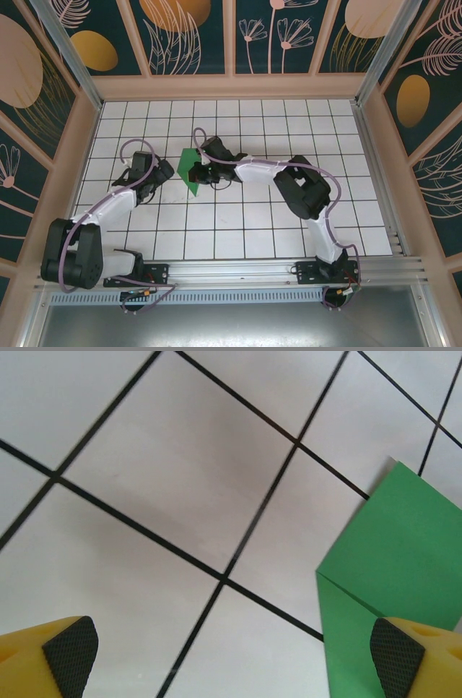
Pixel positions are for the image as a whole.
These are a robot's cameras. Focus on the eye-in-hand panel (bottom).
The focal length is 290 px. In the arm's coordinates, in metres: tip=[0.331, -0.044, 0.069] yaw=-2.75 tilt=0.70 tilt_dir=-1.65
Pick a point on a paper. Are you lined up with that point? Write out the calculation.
Paper: at (404, 569)
Going straight down, the gripper lands at: (190, 607)
Error right in the picture ≈ 0.152 m
Error up in the picture ≈ 0.020 m
Picture right, in the arm's axes = (cos(yaw), sin(yaw)) = (cos(-2.75), sin(-2.75)) = (-0.924, -0.382)
Picture up, in the arm's axes = (-sin(yaw), cos(yaw)) = (0.382, -0.924)
Move = error right × picture right + error up × picture up = 0.152 × (-0.924, -0.382) + 0.020 × (0.382, -0.924) = (-0.133, -0.077) m
New position = tip + move = (0.331, -0.044) + (-0.133, -0.077) = (0.198, -0.121) m
Length of the move = √((-0.133)² + (-0.077)²) = 0.154 m
Lined up (within 0.02 m)? 0.154 ≥ 0.02, so no
